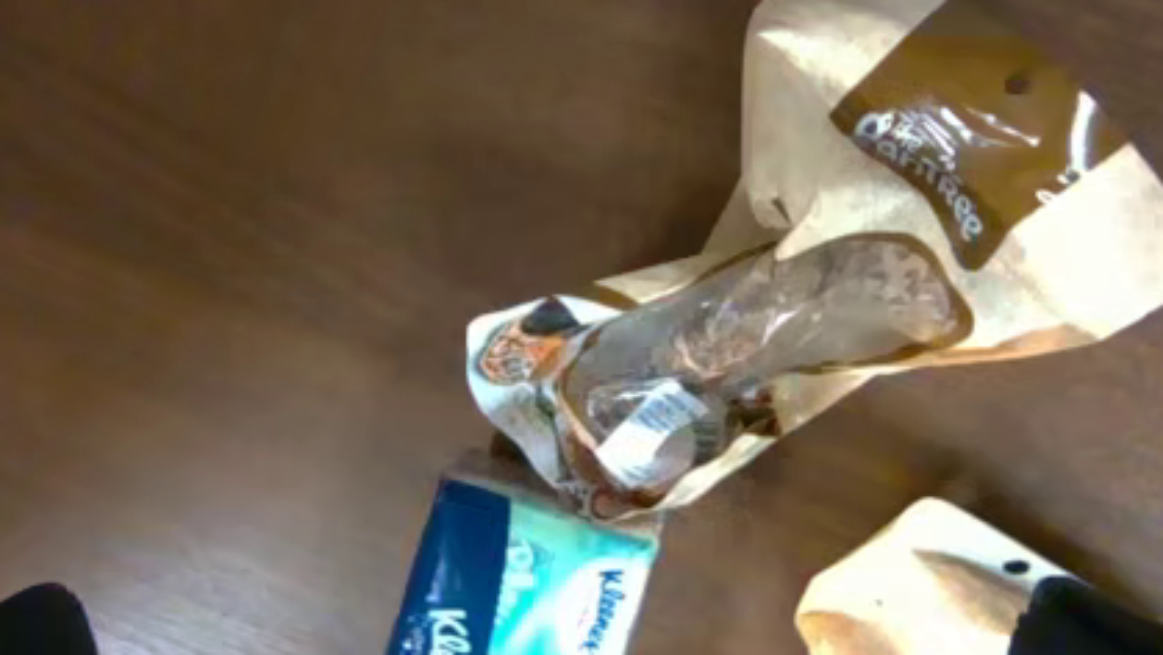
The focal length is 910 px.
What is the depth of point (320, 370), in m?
0.352
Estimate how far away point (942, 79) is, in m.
0.275
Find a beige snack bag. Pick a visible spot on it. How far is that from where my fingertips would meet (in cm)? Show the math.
Where the fingertips would meet: at (569, 635), depth ≈ 9.5 cm
Beige snack bag: at (956, 228), depth ≈ 27.8 cm
Forward = object depth − fingertip depth = 27.8 − 9.5 = 18.3 cm
Right of the fingertips ≈ 11.8 cm
Down from the fingertips ≈ -6.1 cm
Distance = √(forward² + right² + down²) = √(18.3² + 11.8² + (-6.1)²) = 22.6 cm
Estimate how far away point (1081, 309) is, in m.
0.279
